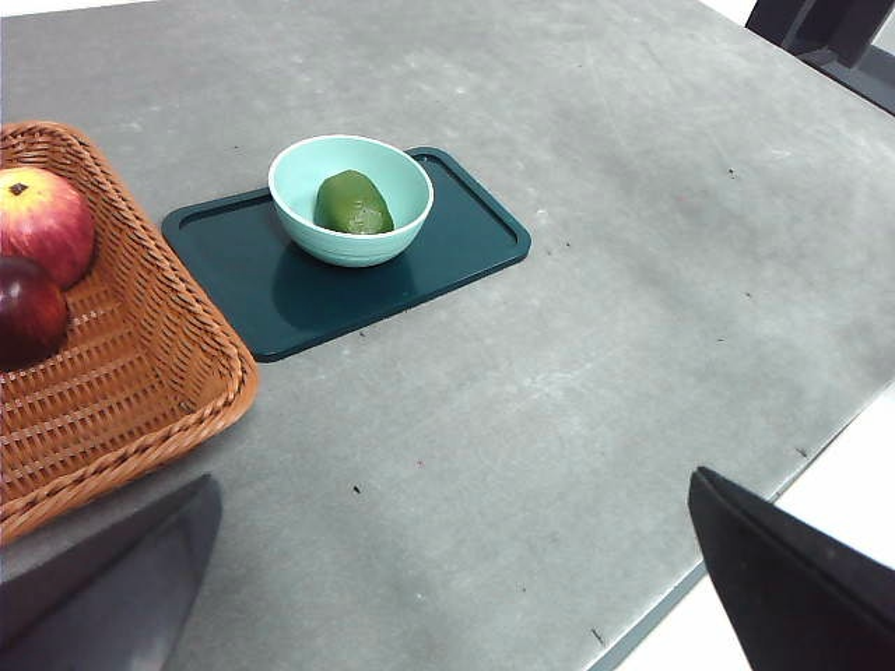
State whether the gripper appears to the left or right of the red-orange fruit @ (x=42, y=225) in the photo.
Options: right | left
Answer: right
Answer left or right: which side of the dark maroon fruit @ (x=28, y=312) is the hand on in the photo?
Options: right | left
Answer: right
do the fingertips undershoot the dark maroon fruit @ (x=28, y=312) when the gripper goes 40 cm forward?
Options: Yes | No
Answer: No
